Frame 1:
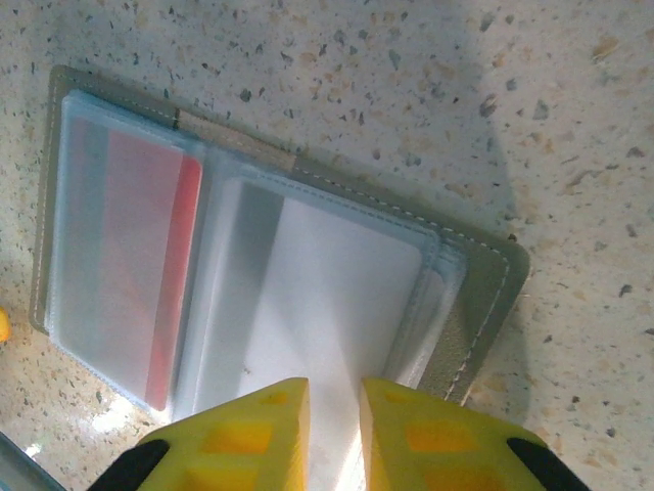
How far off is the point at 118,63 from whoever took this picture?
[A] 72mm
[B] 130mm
B
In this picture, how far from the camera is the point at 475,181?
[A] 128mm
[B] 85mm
B
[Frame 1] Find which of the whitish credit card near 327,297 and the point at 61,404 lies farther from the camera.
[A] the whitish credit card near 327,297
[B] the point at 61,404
B
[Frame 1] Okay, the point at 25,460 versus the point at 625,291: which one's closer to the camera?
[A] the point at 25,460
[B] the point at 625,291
B
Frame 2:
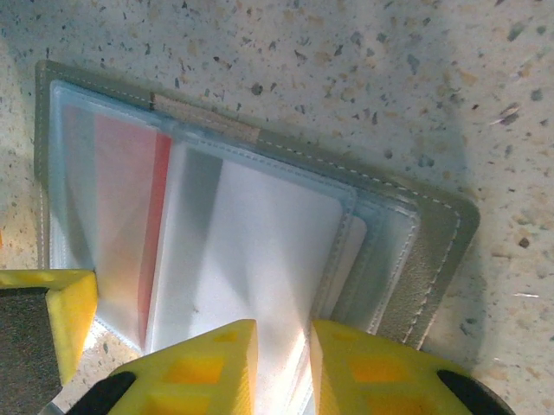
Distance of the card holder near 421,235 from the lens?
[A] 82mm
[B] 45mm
A
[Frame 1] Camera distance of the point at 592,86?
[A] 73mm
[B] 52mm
A
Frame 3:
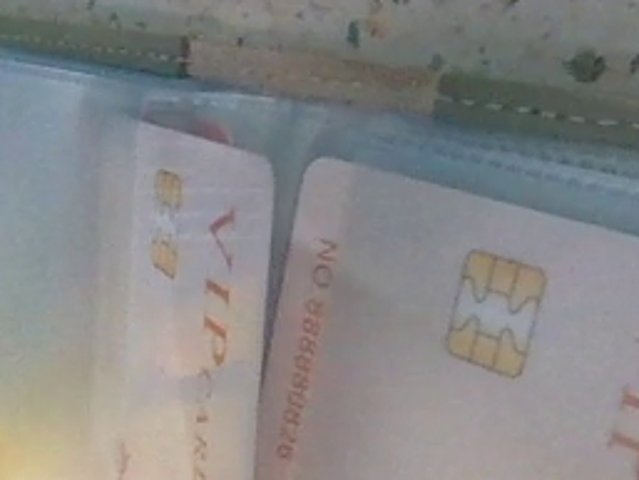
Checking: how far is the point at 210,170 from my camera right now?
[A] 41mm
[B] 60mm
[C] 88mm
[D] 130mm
D
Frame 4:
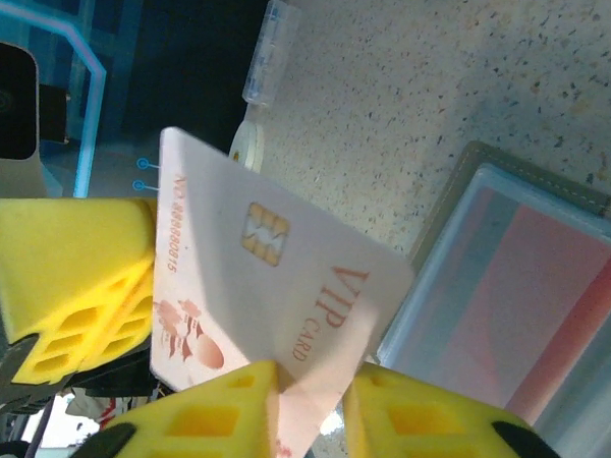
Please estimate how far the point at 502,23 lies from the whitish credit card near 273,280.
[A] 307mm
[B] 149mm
B
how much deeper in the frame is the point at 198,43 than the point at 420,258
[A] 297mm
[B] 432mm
B
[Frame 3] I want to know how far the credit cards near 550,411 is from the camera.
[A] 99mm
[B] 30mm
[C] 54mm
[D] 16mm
A
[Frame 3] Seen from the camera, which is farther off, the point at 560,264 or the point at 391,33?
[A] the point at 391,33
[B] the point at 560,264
A
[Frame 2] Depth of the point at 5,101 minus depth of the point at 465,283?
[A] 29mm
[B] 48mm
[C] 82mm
C
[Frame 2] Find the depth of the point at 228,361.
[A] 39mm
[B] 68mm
B
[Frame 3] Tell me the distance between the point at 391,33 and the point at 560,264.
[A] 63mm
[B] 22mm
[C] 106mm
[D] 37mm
D
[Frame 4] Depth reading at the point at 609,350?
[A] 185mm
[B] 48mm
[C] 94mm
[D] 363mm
C
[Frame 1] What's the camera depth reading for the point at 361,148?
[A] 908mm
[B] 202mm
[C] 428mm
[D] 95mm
D
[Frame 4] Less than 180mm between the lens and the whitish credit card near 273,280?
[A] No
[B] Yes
B
